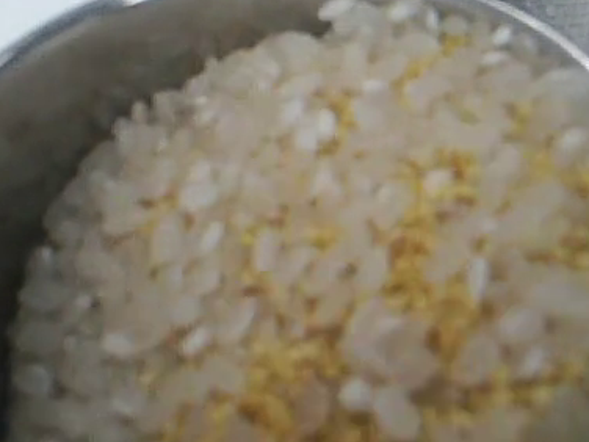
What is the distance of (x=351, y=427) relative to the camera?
0.244ft

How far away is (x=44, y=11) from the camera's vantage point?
0.46 meters

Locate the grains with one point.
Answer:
(362, 304)

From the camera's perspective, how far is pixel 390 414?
0.07 m

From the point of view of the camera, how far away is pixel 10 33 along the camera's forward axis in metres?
0.50
